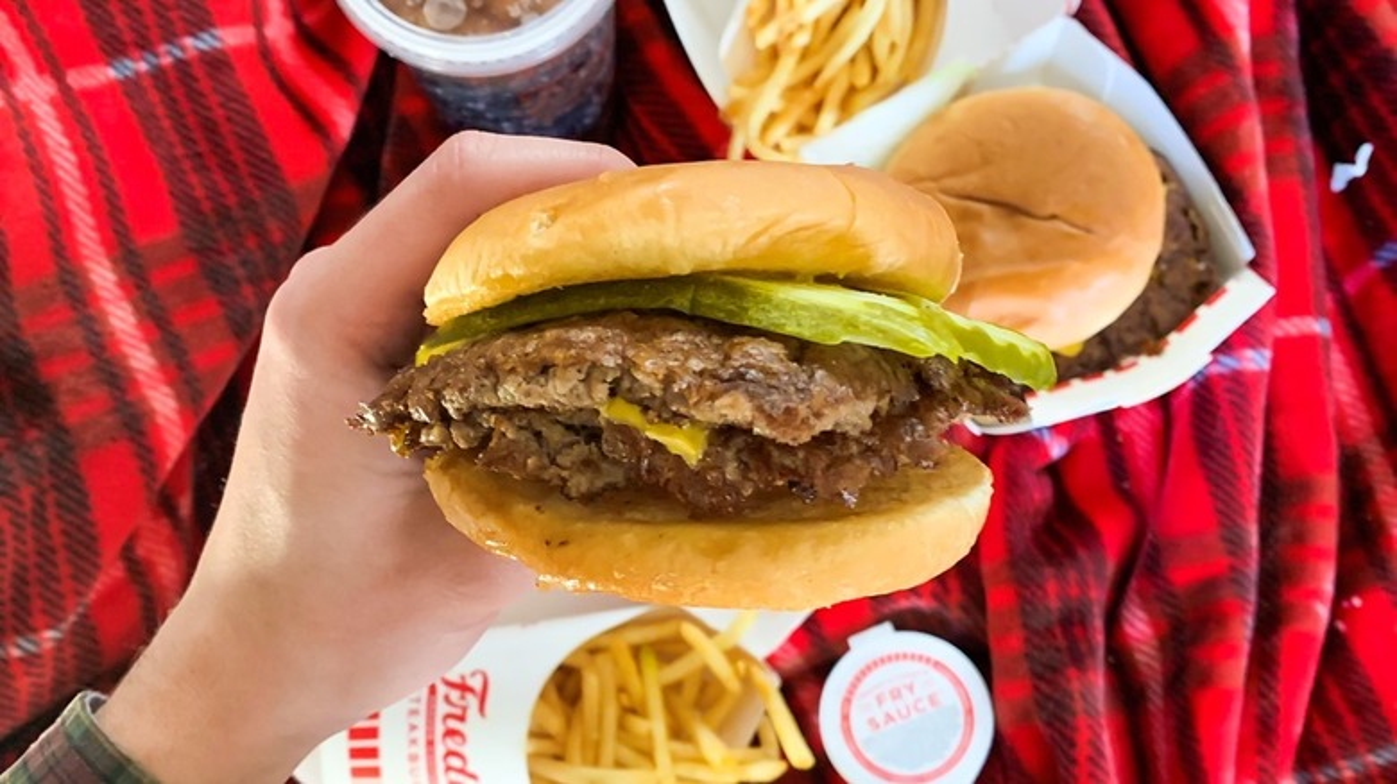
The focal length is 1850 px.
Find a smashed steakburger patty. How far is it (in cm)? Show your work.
Position in the image: (710, 387)
Edges: (366, 403), (1048, 387)
Apparent size = sqrt((1048 - 366)^2 + (403 - 387)^2) = 682 px
Physical size ≈ 12.7 cm
Distance = focal length * physical size / apparent size = 1850 * 12.7 / 682 = 34.5 cm
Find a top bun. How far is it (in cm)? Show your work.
Position in the image: (701, 231)
Edges: (448, 247), (948, 221)
Apparent size = sqrt((948 - 448)^2 + (247 - 221)^2) = 501 px
Physical size ≈ 9.2 cm
Distance = focal length * physical size / apparent size = 1850 * 9.2 / 501 = 34.0 cm
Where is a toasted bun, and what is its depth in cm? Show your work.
Position in the image: (728, 550)
Edges: (448, 518), (969, 539)
Apparent size = sqrt((969 - 448)^2 + (539 - 518)^2) = 521 px
Physical size ≈ 9.7 cm
Distance = focal length * physical size / apparent size = 1850 * 9.7 / 521 = 34.4 cm
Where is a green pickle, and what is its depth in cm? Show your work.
Position in the image: (772, 314)
Edges: (439, 330), (1052, 357)
Apparent size = sqrt((1052 - 439)^2 + (357 - 330)^2) = 614 px
Physical size ≈ 11.2 cm
Distance = focal length * physical size / apparent size = 1850 * 11.2 / 614 = 33.7 cm
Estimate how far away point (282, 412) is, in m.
0.424
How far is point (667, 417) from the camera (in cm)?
33.3
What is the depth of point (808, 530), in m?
0.343
